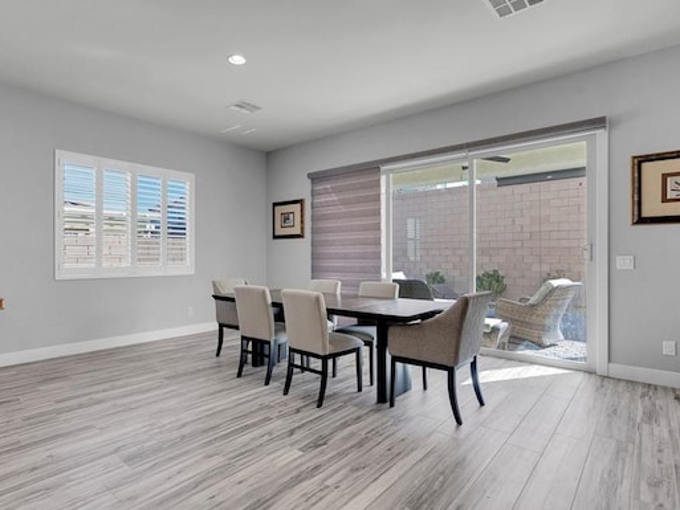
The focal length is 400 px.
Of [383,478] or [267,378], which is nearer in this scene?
[383,478]

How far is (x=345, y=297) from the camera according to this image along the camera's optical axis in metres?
4.02

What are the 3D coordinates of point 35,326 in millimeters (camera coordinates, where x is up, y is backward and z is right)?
(-770, -4069, -3283)

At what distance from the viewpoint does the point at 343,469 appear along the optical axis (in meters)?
2.11

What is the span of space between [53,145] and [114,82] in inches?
44.0

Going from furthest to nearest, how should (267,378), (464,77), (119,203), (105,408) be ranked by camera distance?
(119,203) > (464,77) > (267,378) > (105,408)

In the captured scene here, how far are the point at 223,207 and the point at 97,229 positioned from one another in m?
1.85

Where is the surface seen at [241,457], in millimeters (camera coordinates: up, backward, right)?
(-1136, -2195, -553)

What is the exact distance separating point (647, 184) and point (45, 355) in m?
6.08

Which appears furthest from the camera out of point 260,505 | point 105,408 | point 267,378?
point 267,378

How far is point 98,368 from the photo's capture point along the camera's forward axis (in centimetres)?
382

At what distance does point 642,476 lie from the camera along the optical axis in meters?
2.12

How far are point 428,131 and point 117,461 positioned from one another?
4428 millimetres

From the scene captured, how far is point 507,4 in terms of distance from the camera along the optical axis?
286cm

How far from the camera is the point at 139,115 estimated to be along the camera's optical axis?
15.9ft

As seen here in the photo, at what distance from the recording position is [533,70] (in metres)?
3.89

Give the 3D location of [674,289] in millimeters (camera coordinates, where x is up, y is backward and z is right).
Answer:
(-288, -3544, 2752)

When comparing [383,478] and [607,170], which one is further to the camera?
[607,170]

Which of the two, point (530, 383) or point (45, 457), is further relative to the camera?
point (530, 383)

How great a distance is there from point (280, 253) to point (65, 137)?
3323 millimetres

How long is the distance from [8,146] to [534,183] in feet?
17.8

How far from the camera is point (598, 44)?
344 centimetres

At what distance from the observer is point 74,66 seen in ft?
11.5
